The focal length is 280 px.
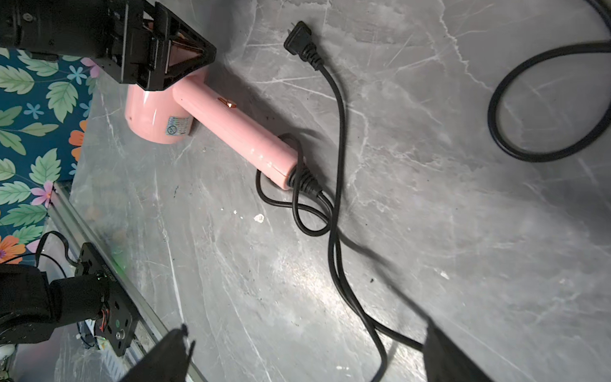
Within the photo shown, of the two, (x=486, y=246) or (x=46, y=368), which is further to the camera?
(x=46, y=368)

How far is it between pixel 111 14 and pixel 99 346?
47.6cm

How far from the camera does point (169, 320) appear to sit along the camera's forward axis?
0.369m

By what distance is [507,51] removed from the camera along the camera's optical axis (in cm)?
19.0

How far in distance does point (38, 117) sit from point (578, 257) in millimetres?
813

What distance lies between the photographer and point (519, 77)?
0.612 feet

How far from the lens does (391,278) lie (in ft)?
0.731

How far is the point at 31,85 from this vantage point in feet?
1.695

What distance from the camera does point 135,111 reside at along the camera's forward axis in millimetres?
306

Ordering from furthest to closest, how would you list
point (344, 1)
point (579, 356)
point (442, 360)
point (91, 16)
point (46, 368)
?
point (46, 368), point (344, 1), point (91, 16), point (579, 356), point (442, 360)

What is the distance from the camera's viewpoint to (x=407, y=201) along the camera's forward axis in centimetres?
21.9

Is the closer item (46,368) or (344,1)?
(344,1)

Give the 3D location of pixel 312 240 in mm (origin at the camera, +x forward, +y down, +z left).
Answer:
(261, 42, -6)

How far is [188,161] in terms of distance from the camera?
0.364 m

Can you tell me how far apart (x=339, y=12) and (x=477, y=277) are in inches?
9.16

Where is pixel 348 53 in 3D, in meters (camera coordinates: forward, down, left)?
(0.251, -0.115, -0.038)

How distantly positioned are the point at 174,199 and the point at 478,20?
1.210 ft

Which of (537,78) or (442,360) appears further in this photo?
(537,78)

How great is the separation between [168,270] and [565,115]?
16.58 inches

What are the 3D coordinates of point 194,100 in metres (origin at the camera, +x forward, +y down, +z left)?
(0.279, -0.086, 0.112)

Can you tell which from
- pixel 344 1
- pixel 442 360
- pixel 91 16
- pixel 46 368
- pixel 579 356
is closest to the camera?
pixel 442 360

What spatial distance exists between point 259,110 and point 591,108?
0.258 meters

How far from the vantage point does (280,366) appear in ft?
0.895
